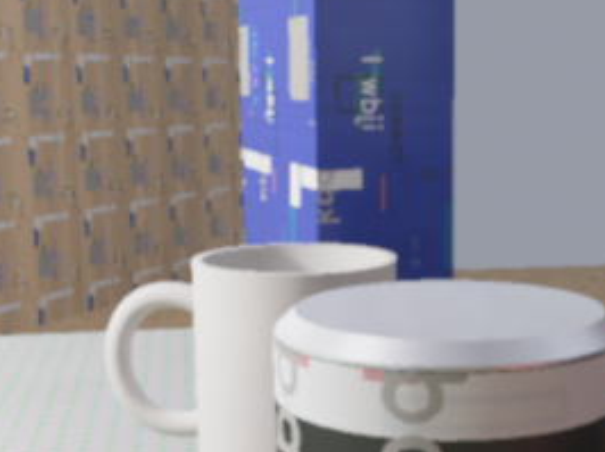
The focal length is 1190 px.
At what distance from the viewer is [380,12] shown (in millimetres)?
504

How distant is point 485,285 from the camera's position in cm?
27.6

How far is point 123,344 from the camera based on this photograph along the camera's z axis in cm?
47.5

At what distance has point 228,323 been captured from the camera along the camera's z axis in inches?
17.19

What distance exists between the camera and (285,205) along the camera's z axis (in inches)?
22.14

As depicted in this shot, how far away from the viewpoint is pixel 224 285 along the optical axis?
436 millimetres

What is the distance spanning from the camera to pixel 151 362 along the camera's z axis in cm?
68.8

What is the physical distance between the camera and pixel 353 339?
0.23 metres

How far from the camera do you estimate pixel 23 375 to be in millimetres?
664
